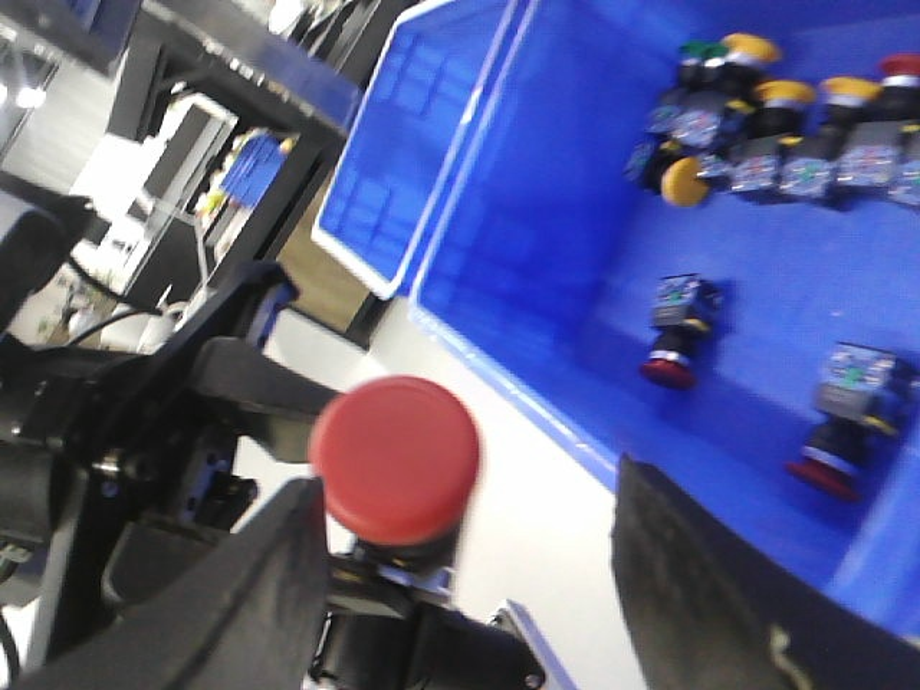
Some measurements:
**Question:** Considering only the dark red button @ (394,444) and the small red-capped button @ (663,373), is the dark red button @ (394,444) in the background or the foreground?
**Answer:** The foreground.

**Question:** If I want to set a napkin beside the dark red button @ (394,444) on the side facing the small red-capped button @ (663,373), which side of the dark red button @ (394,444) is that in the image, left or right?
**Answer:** Right.

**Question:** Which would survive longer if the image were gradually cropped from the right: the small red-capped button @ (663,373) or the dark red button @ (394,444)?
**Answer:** The dark red button.

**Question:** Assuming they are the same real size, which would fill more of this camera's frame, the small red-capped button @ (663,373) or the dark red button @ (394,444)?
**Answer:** The dark red button.

